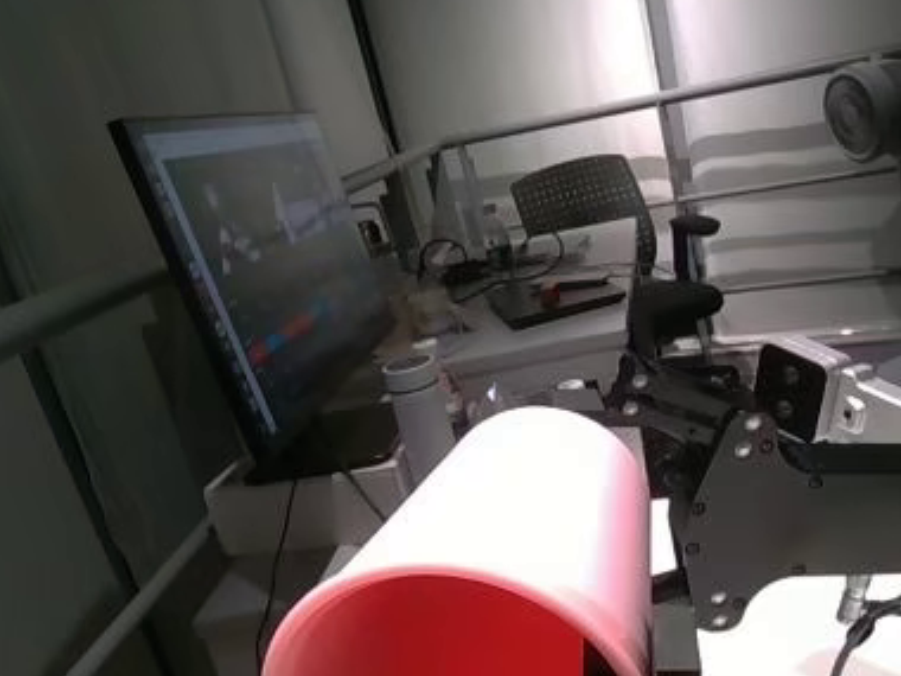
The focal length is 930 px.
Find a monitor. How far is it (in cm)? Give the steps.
Location: (247, 205)
Edges: (209, 118), (329, 395)
Span in pixels = sqrt((329 - 209)^2 + (395 - 118)^2) = 302 px
Physical span ≈ 35.4 cm
Depth = focal length * physical span / span in pixels = 930 * 35.4 / 302 = 109.0 cm
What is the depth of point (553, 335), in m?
1.550
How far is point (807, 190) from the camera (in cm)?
304.0
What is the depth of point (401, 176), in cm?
285.9
